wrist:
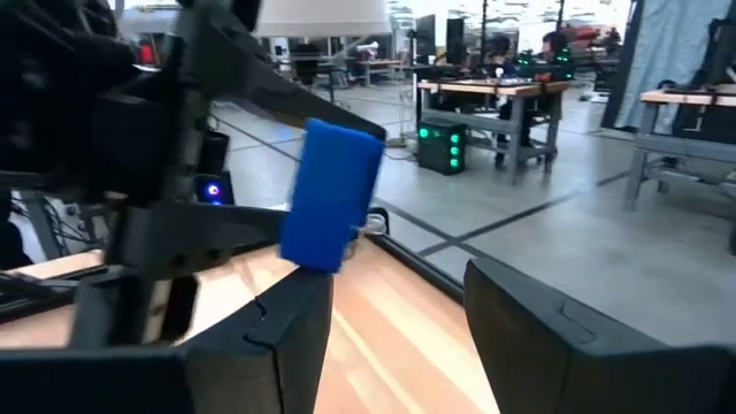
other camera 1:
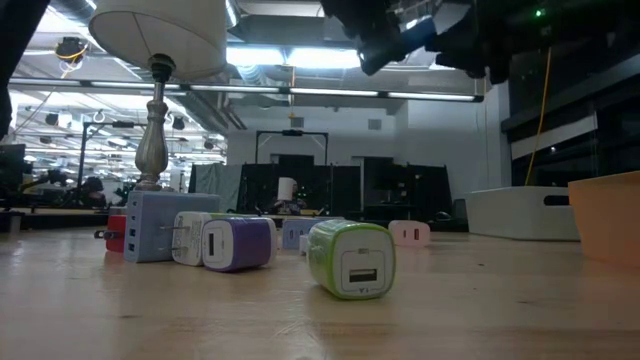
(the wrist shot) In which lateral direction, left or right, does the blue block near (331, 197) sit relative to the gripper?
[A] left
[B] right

A

